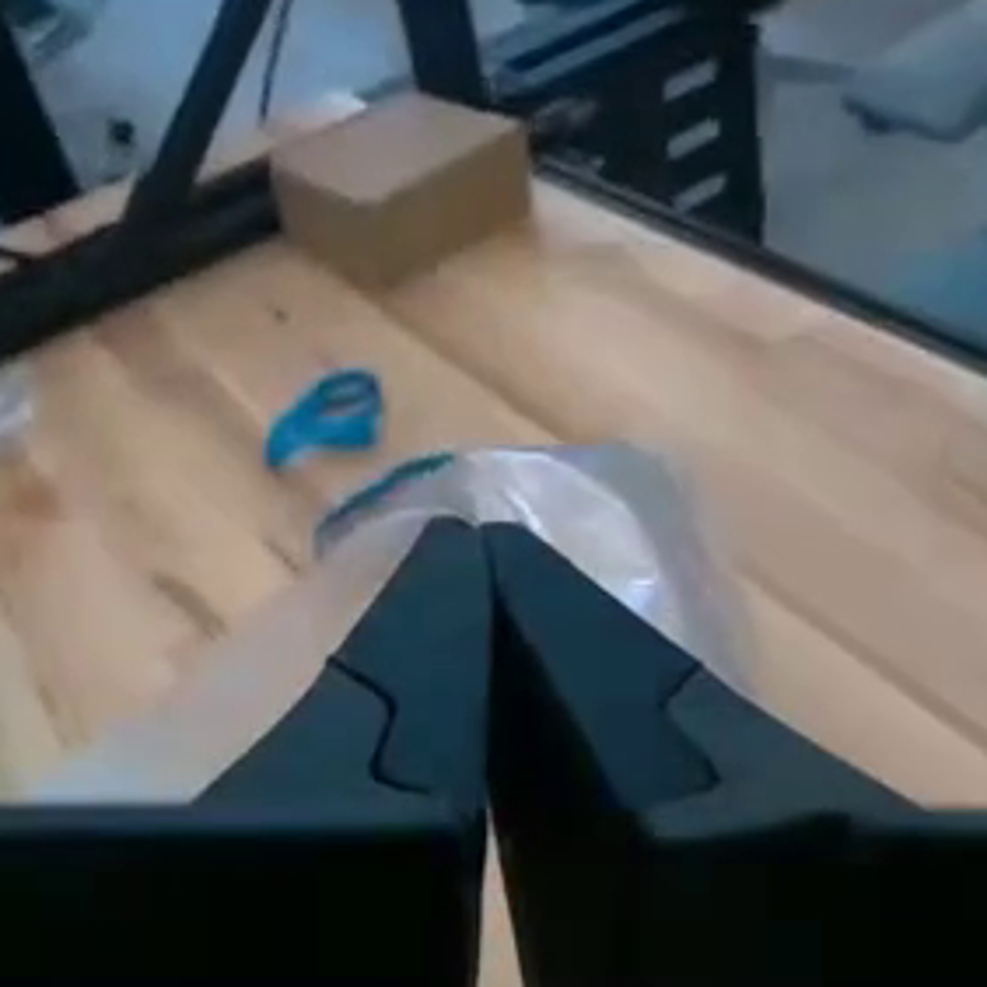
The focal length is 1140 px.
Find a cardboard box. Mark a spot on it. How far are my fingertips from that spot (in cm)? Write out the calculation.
Where the fingertips would meet: at (489, 583), depth ≈ 11.0 cm
Cardboard box: at (400, 183), depth ≈ 58.6 cm
Ahead = object depth - fingertip depth = 58.6 - 11.0 = 47.6 cm
Right of the fingertips ≈ -0.2 cm
Down from the fingertips ≈ -12.3 cm
Straight-line distance = sqrt(ahead^2 + right^2 + down^2) = sqrt(47.6^2 + (-0.2)^2 + (-12.3)^2) = 49.2 cm
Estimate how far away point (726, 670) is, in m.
0.354
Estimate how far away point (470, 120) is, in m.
0.628
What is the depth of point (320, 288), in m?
0.618
